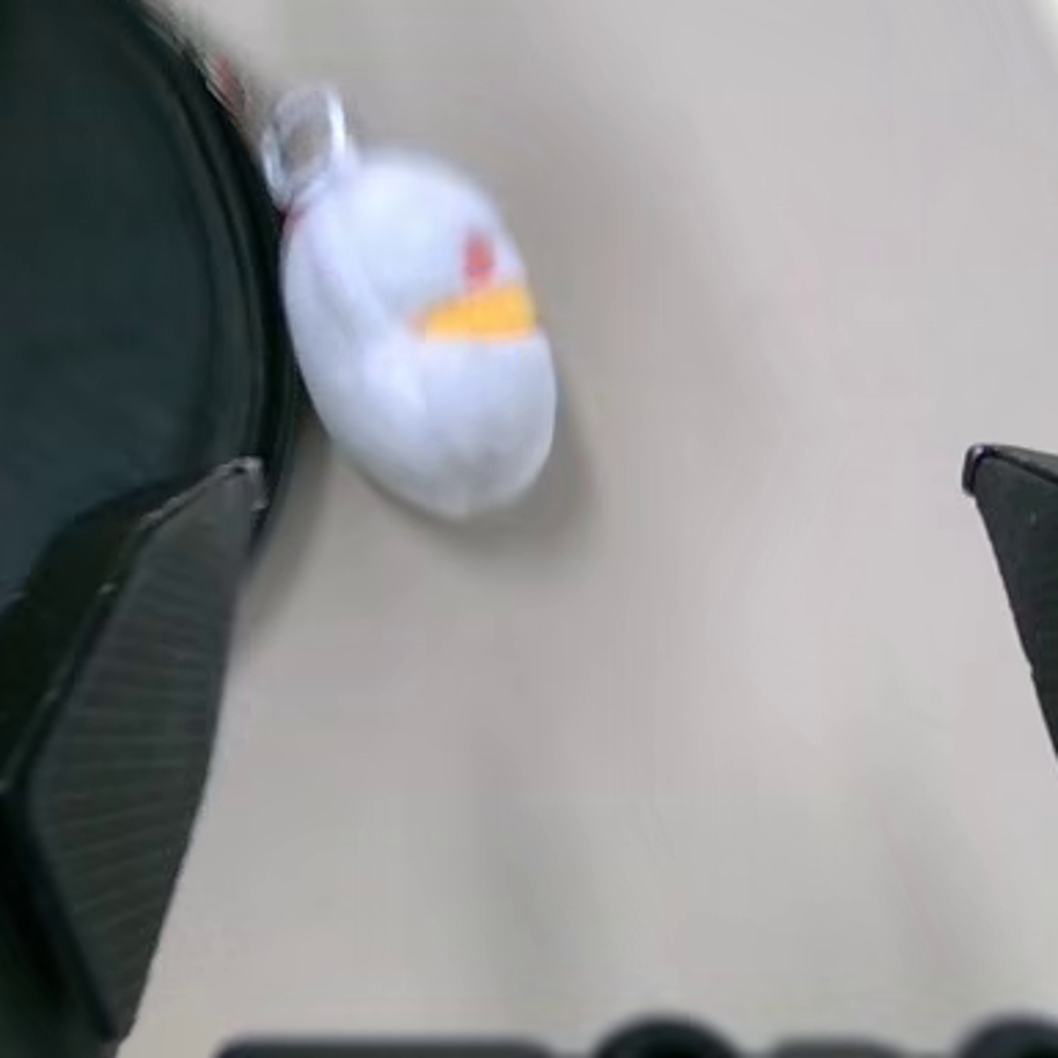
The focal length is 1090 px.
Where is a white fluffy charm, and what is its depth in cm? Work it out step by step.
Pixel: (408, 300)
Edges: (292, 332), (520, 259)
Size in the image = sqrt((520 - 292)**2 + (332 - 259)**2) = 239 px
Real size ~ 4.6 cm
Distance from the camera = focal length * real size / size in the image = 1090 * 4.6 / 239 = 21.0 cm
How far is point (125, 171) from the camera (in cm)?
21.8
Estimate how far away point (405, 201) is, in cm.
20.1
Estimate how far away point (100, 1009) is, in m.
0.069
